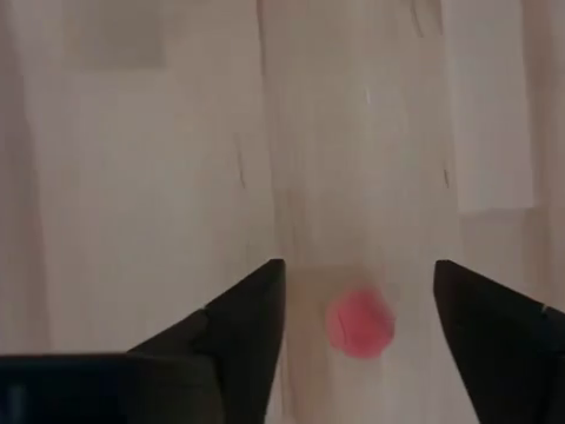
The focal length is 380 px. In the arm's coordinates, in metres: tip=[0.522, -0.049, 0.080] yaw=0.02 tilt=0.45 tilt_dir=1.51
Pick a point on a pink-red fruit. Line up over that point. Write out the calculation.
Pink-red fruit: pixel (359, 324)
Where the gripper would land: (343, 270)
Offset right in the image ≈ 0.007 m
Offset up in the image ≈ -0.024 m
Image right, in the arm's axes = (cos(yaw), sin(yaw)) = (cos(0.02), sin(0.02)) = (1.000, 0.020)
Image up, in the arm's axes = (-sin(yaw), cos(yaw)) = (-0.020, 1.000)
Move = offset right × image right + offset up × image up = 0.007 × (1.000, 0.020) + (-0.024) × (-0.020, 1.000) = (0.007, -0.024) m
New position = tip + move = (0.522, -0.049) + (0.007, -0.024) = (0.529, -0.073) m
Distance to move = √(0.007² + (-0.024)²) = 0.025 m
Lined up already (within 0.02 m)? 0.025 ≥ 0.02, so no
